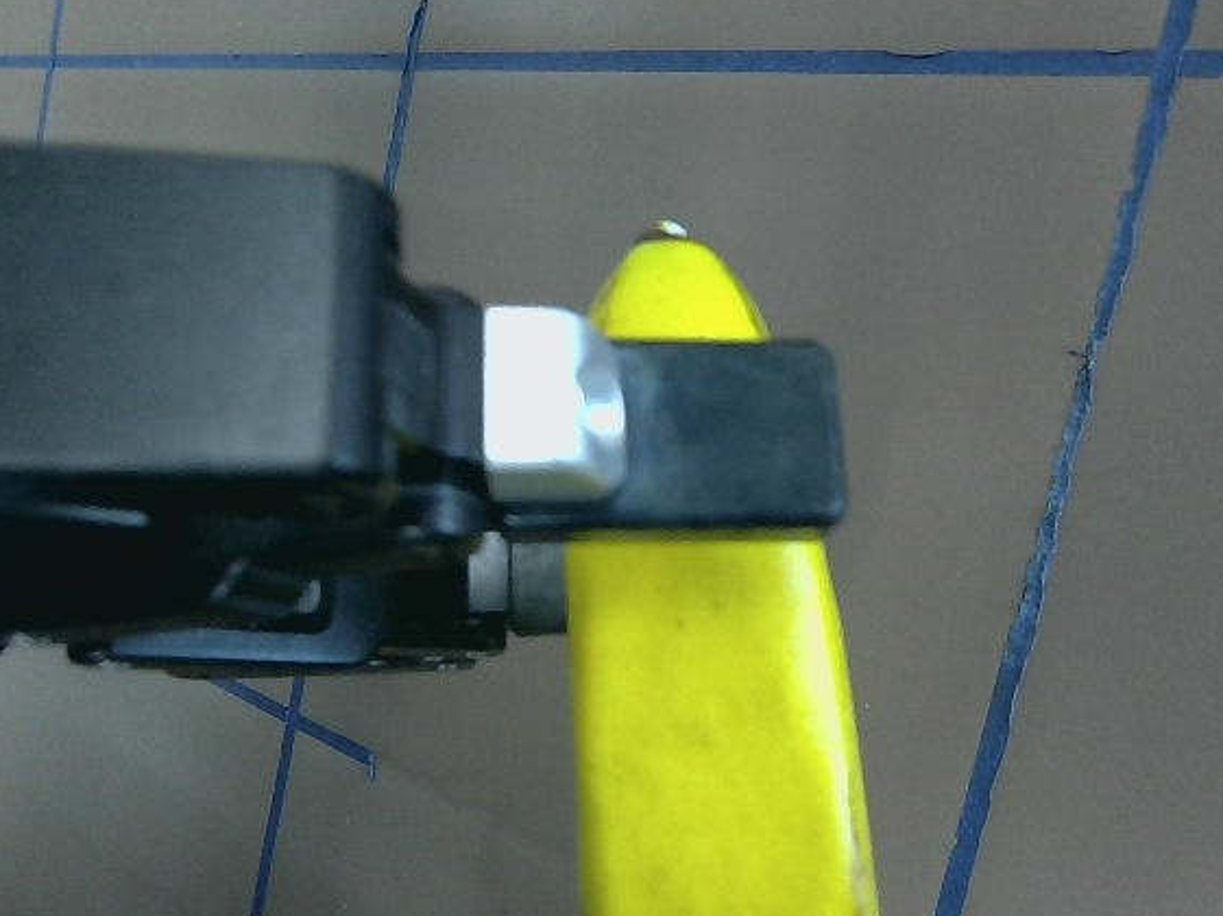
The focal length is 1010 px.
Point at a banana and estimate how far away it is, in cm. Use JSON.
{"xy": [727, 880], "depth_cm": 11.9}
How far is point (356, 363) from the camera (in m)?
0.080
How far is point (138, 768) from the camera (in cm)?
70.2
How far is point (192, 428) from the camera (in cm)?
7.6
